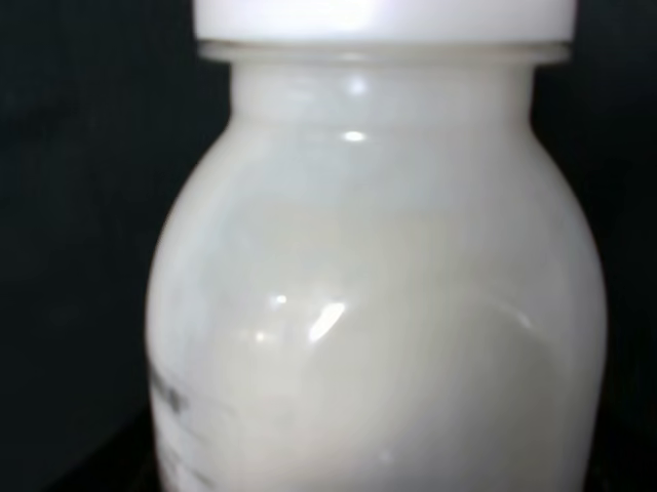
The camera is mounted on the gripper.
### Does the spot at pixel [207, 68] lie beyond 7.9 centimetres of the camera? Answer yes or no.
Yes

### Based on this photo, what's the distance between the spot at pixel [27, 254] and the spot at pixel [206, 138]? Report lengths in cm.
5.4 centimetres

### Tell me the distance between the camera and the spot at pixel [72, 374]. Report lengths in cm.
16.8 centimetres

### The spot at pixel [206, 138] — depth? Report lengths in cm.
15.4 centimetres

### From the camera, how far is the spot at pixel [22, 273]? Report lengths in cm.
16.0 centimetres

### Along the viewing direction, how far away is the spot at pixel [27, 254]? Report lengths in cm.
15.9 centimetres

### Estimate the true distance between the spot at pixel [151, 108] and the spot at pixel [22, 273]. Report lengths in cm.
5.4 centimetres

### The spot at pixel [83, 162] from the spot at pixel [207, 68], distance? Report lengths in cm.
3.9 centimetres

